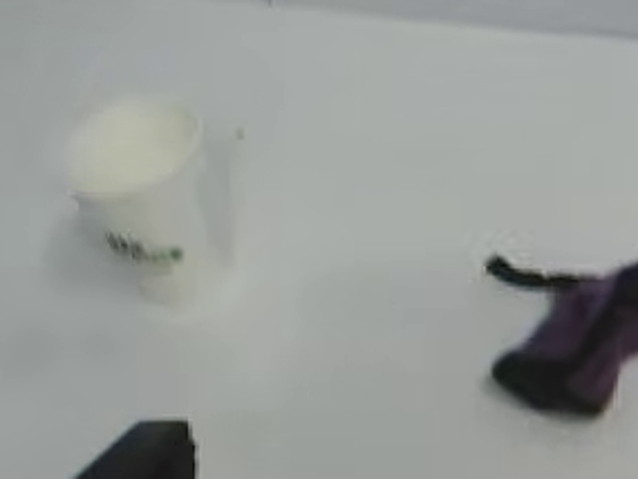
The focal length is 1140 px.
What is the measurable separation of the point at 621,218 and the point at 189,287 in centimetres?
25.3

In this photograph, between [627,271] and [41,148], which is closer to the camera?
[627,271]

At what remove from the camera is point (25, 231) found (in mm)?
780

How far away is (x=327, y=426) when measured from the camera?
0.59 metres

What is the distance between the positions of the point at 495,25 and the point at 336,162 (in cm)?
18.0

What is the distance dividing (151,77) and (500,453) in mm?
468

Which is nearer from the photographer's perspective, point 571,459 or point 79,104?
point 571,459

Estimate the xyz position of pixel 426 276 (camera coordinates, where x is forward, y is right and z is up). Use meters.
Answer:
(0.659, 0.062, -0.021)

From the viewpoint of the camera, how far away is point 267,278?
2.261 ft

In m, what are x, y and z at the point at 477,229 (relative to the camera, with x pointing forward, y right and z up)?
(0.680, 0.095, 0.006)

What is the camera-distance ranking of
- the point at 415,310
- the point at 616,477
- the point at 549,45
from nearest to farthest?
the point at 616,477
the point at 415,310
the point at 549,45

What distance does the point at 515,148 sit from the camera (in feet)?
2.40

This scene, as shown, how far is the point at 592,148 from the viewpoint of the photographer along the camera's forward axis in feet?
2.34

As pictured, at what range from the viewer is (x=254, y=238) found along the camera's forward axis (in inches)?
28.41

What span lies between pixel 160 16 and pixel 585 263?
47.7cm

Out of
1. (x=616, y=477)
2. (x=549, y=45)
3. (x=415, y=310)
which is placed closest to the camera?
(x=616, y=477)

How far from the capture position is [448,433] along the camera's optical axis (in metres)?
0.57

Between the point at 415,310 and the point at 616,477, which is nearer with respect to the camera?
the point at 616,477

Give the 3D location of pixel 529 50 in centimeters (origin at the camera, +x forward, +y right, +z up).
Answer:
(81.3, 15.1, 13.7)

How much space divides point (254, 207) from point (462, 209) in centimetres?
13.8

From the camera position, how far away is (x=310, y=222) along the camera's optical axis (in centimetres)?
72.0

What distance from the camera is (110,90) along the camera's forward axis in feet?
2.93

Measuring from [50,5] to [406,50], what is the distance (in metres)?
0.35
